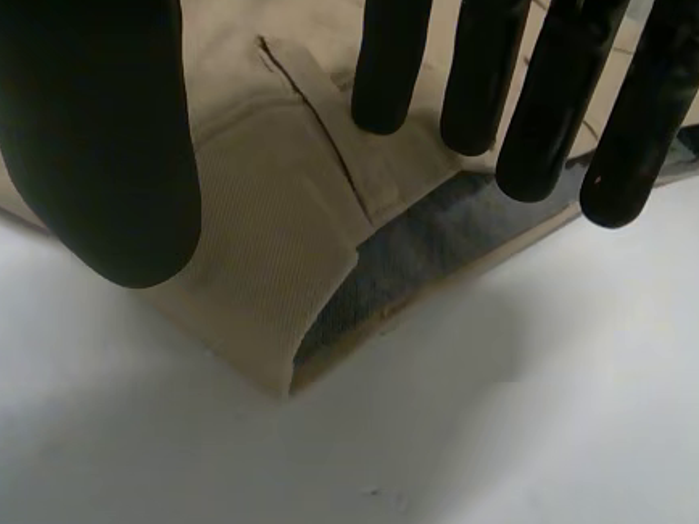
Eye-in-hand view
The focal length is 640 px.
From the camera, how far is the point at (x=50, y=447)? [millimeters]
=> 208
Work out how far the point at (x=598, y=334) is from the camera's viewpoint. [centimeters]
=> 31.1
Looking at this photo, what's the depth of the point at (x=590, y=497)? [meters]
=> 0.255
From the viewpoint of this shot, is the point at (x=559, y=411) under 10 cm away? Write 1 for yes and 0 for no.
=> 0
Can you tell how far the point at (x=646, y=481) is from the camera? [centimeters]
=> 26.9
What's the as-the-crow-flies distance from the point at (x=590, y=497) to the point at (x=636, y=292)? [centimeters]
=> 13.3
